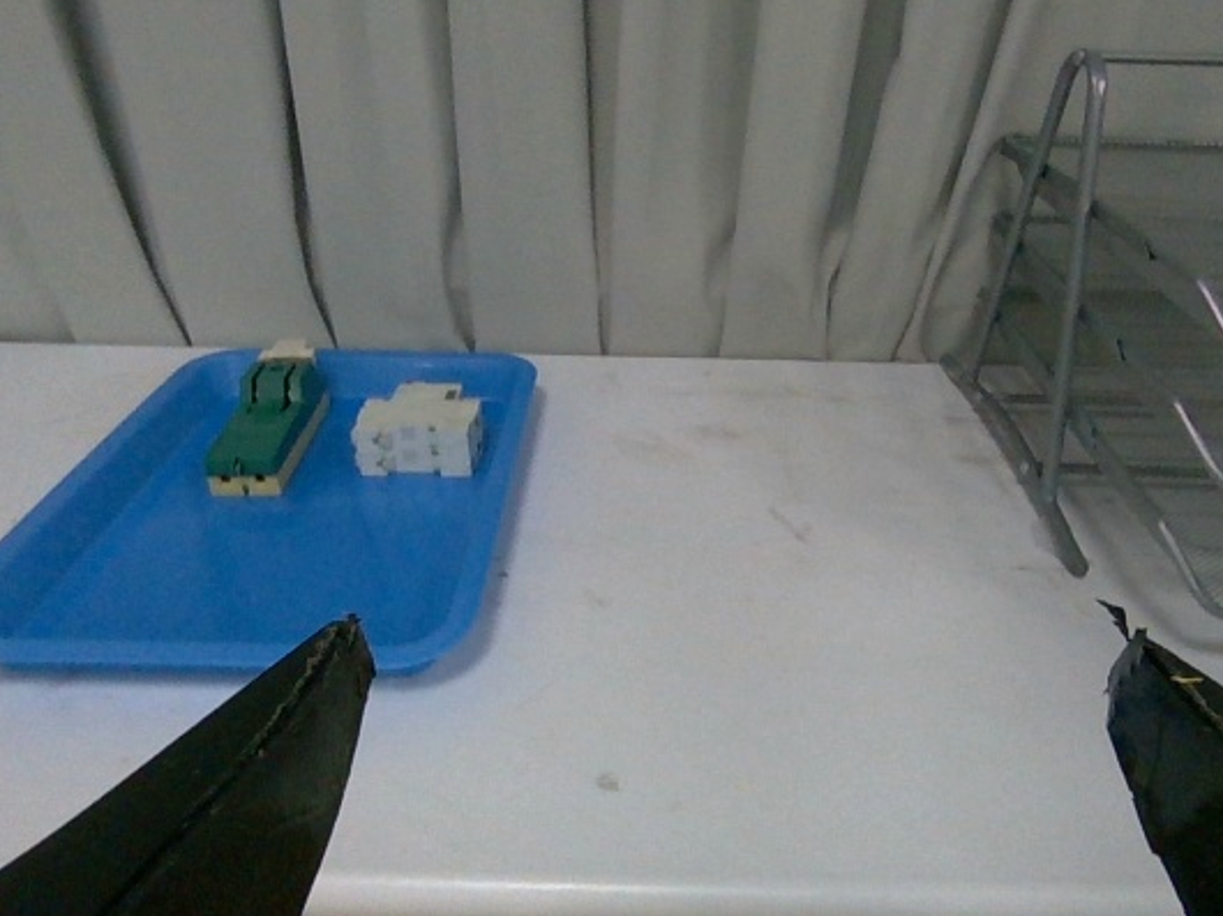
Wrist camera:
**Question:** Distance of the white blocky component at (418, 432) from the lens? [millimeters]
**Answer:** ~582 mm.

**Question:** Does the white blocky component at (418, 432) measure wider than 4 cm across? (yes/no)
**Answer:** Yes.

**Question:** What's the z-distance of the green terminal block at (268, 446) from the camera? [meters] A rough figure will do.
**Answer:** ~0.58 m.

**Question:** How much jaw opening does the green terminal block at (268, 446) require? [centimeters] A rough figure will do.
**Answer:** ~5 cm.

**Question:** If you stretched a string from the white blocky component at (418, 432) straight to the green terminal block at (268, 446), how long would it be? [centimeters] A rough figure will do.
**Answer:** ~9 cm.

